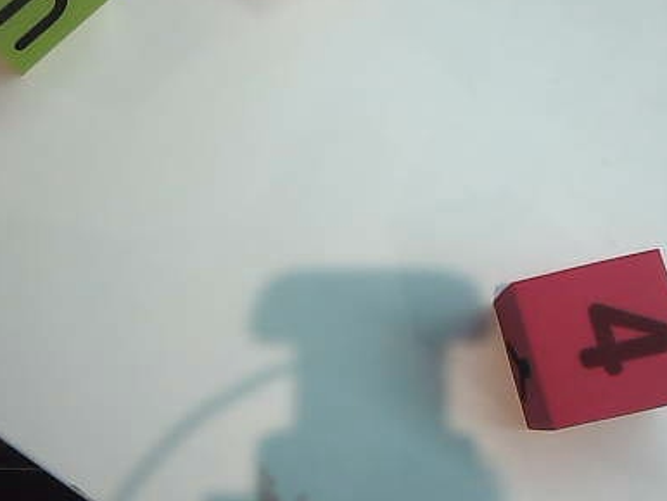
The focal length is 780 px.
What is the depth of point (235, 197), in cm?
32.4
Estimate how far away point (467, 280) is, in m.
0.313
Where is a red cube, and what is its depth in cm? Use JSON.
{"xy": [597, 339], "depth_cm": 25.7}
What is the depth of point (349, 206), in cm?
32.2
